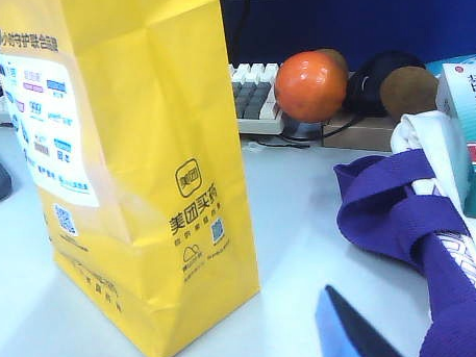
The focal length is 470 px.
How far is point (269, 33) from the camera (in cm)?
67.1
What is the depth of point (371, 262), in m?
0.363
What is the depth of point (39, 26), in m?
0.241
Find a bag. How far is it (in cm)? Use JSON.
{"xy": [124, 102], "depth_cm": 24.0}
